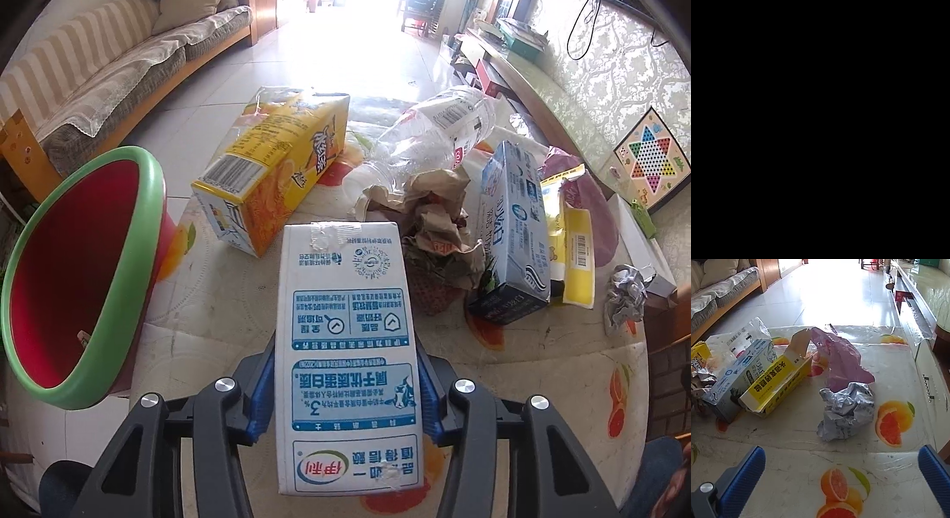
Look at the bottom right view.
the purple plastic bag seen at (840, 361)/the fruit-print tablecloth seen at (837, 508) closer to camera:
The fruit-print tablecloth
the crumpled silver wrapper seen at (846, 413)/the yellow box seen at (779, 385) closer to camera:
The crumpled silver wrapper
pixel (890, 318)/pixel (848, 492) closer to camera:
Pixel (848, 492)
